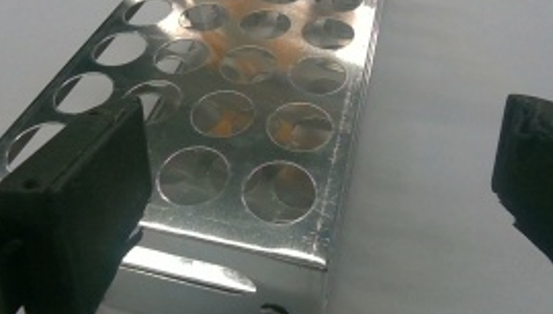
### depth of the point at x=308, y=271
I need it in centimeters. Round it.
around 11 cm

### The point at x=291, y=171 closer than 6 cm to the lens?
no

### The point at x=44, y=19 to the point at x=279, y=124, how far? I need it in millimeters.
around 240 mm

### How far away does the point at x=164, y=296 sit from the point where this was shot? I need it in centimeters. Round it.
around 15 cm

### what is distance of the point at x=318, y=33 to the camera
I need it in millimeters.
around 158 mm

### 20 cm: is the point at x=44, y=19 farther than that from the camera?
yes

